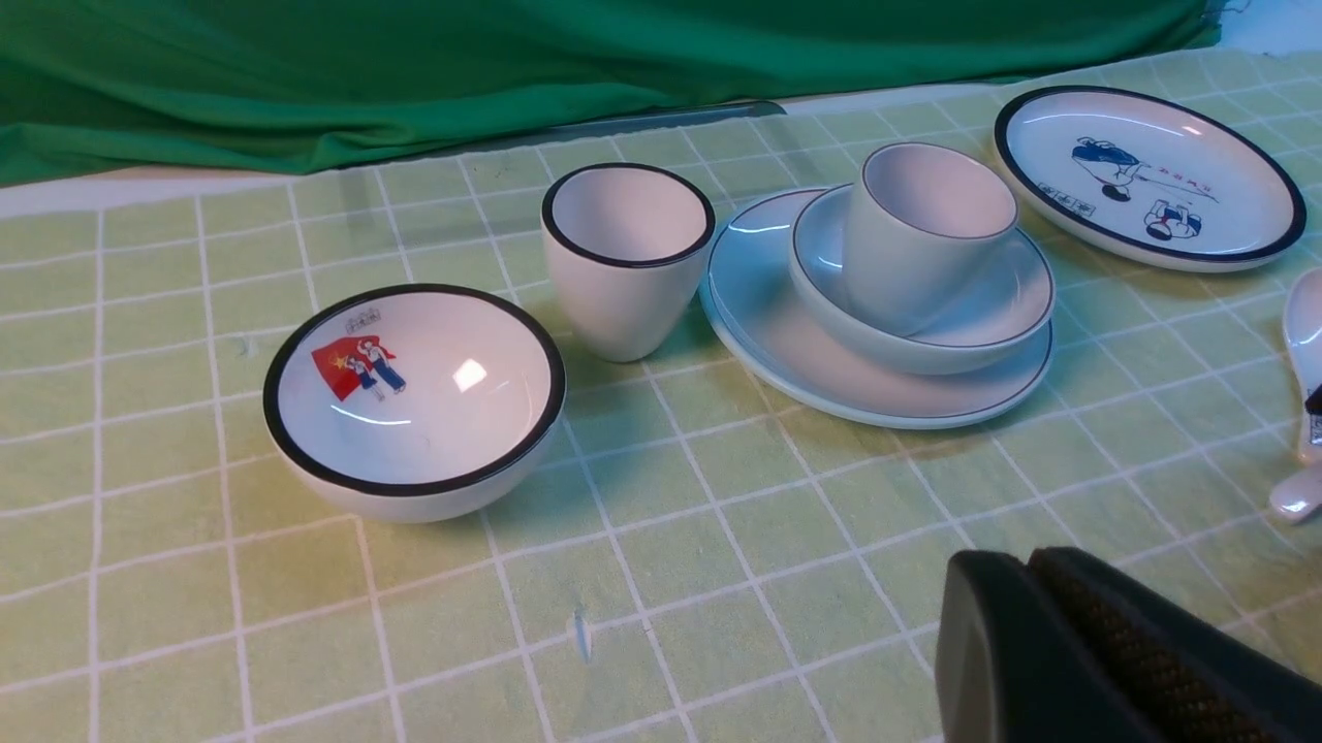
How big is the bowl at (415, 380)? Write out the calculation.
Physical span ≈ 11.1 cm
Edge pixels: (262, 403), (563, 403)
Apparent span = 563 − 262 = 301 px
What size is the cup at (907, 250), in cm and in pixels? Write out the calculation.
Physical span ≈ 9.0 cm
Edge pixels: (868, 322), (962, 153)
Apparent span = √((962 − 868)² + (322 − 153)²) = 193 px
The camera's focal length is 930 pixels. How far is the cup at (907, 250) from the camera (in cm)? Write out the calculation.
Distance = focal length × physical span / apparent span = 930 × 9.0 / 193 = 43.4 cm
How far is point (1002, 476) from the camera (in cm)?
42.4
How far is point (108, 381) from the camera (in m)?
0.413
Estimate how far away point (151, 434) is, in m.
0.395
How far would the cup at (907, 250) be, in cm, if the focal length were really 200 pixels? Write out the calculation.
Distance = focal length × physical span / apparent span = 200 × 9.0 / 193 = 9.3 cm
